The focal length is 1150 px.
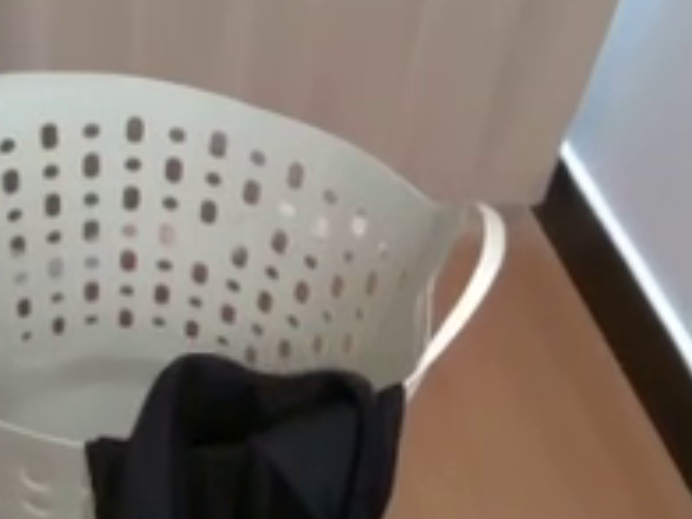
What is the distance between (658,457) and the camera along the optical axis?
44.59 inches

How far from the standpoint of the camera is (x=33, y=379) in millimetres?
1023

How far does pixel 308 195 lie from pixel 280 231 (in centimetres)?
4.5

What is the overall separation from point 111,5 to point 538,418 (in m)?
0.57

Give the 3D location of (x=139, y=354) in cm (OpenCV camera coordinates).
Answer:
(-19.2, 9.0, 105.2)

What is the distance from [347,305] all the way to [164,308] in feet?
0.63

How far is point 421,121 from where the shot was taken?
4.109ft

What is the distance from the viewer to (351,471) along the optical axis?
24.35 inches

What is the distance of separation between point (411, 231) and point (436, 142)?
43.3 cm

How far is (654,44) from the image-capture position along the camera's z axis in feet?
3.86

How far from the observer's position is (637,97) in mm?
1215

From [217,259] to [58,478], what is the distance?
15.01 inches

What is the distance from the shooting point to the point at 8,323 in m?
0.98

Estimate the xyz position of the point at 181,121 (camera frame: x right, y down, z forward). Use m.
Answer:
(-0.133, -0.110, 0.928)

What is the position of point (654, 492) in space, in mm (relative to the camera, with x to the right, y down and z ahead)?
(295, 224, 1096)

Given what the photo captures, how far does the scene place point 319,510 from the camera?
0.62 meters

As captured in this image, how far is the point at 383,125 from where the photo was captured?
124.2 cm

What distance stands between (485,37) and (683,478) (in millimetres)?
483
